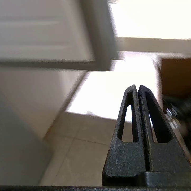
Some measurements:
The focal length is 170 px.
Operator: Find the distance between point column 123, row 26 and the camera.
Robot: The z-distance from the camera to point column 123, row 26 is 0.406 m.
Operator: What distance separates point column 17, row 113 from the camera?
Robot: From the lens, point column 17, row 113 is about 0.769 m away.
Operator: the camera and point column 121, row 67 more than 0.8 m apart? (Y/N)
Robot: Y
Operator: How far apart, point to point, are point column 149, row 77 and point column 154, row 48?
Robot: The segment joining point column 149, row 77 and point column 154, row 48 has a length of 1.053 m.
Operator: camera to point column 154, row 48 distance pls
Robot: The depth of point column 154, row 48 is 0.337 m.
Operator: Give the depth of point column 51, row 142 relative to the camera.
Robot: The estimated depth of point column 51, row 142 from the camera is 1.200 m.
